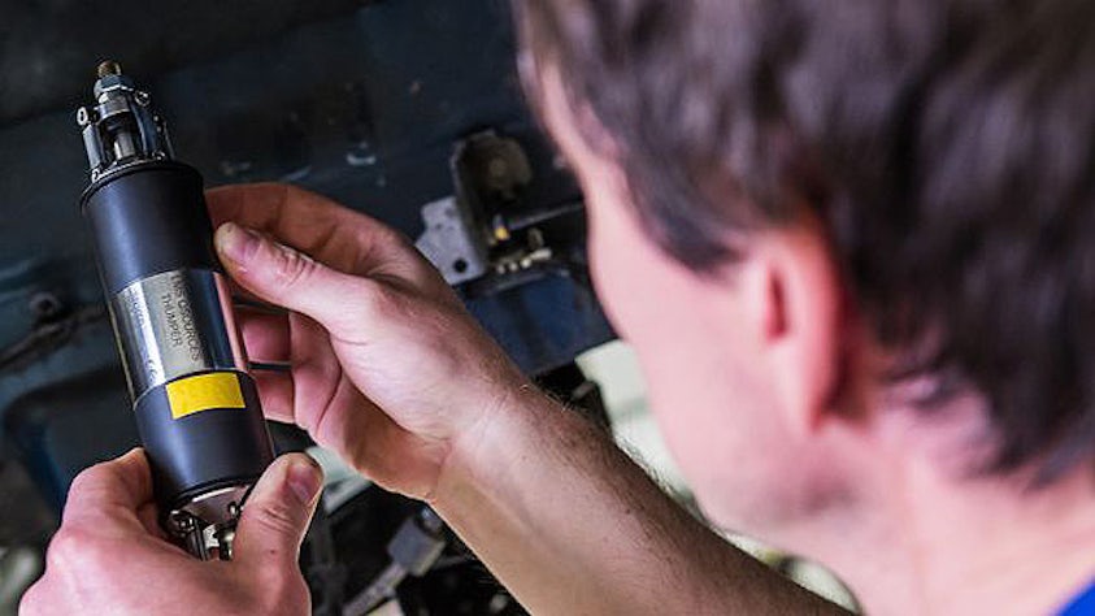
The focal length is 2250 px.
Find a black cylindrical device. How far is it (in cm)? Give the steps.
Location: (170, 320)
Endpoints: (108, 63), (229, 558)
Apparent size = sqrt((229 - 108)^2 + (558 - 63)^2) = 510 px
True size: about 17.4 cm
Distance = focal length * true size / apparent size = 2250 * 17.4 / 510 = 76.8 cm
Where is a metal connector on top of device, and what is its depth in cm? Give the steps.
Location: (121, 125)
Endpoints: (105, 61), (130, 164)
Apparent size = sqrt((130 - 105)^2 + (164 - 61)^2) = 106 px
True size: about 3.7 cm
Distance = focal length * true size / apparent size = 2250 * 3.7 / 106 = 78.5 cm
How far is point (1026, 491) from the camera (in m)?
0.599
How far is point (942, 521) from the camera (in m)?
0.611
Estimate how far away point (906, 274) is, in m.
0.585
